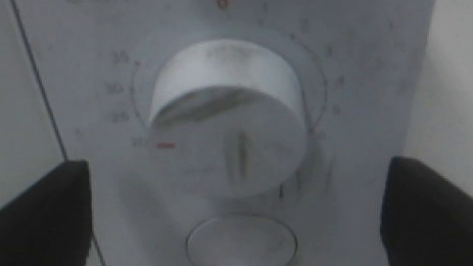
Question: Should the photographer's focus distance for the timer knob be set farther or nearer compared with that for the round button at pixel (242, 246)?
Answer: Nearer

Question: First claim: the timer knob is closer to the camera than the round button at pixel (242, 246). Second claim: the round button at pixel (242, 246) is closer to the camera than the timer knob. Which should be accepted, the first claim or the second claim?
Answer: The first claim

Question: Rotate this image 180 degrees: would the round button at pixel (242, 246) then appear higher than the timer knob?
Answer: Yes

